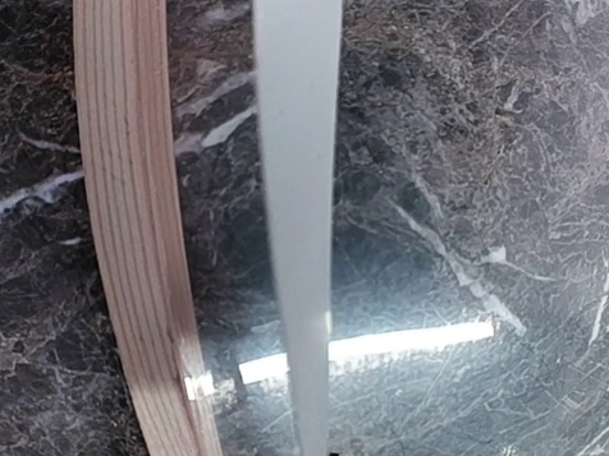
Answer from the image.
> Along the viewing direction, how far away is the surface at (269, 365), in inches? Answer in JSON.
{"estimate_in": 5.2}
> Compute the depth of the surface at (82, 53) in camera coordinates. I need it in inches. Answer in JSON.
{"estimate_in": 3.2}
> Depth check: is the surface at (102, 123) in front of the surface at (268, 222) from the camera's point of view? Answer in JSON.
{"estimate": true}
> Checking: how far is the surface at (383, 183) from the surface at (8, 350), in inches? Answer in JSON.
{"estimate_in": 4.9}
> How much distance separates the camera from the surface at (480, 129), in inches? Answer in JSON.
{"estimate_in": 5.2}
